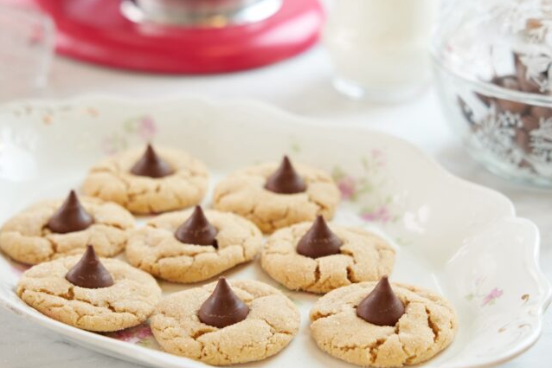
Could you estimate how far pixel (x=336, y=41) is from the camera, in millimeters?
1004 mm
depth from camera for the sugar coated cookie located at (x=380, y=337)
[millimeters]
719 mm
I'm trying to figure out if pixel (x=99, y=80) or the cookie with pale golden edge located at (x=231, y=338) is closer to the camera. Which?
the cookie with pale golden edge located at (x=231, y=338)
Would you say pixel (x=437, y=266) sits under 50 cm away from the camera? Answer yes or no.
no
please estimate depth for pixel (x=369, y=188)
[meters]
0.882 m
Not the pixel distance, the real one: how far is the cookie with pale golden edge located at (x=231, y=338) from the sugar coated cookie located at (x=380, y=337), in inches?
2.7 in
